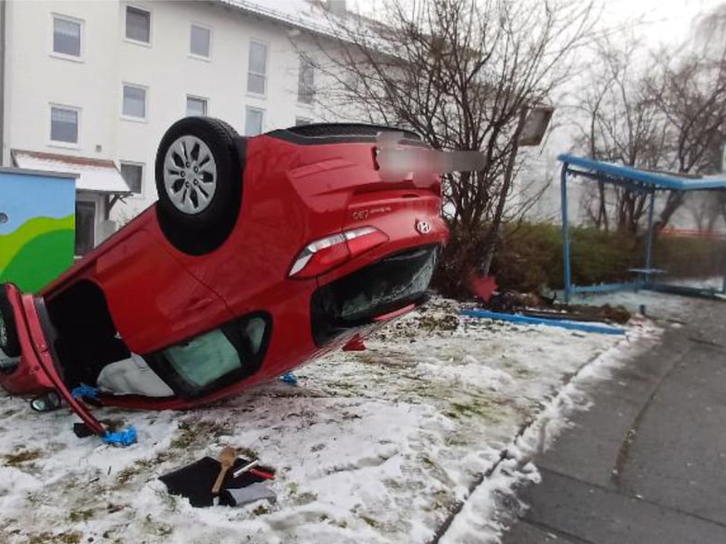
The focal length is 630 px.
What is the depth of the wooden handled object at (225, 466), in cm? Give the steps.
Endpoints: (233, 447), (211, 492)
Physical size ≈ 27.2 cm
Size in pixels = √((233 - 211)² + (492 - 447)²) = 50 px
Depth = focal length × physical size / size in pixels = 630 × 27.2 / 50 = 342.7 cm
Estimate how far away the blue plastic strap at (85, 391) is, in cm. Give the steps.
Endpoints: (71, 391), (98, 392)
Physical size ≈ 18.7 cm
Size in pixels = √((98 - 71)² + (392 - 391)²) = 27 px
Depth = focal length × physical size / size in pixels = 630 × 18.7 / 27 = 436.3 cm
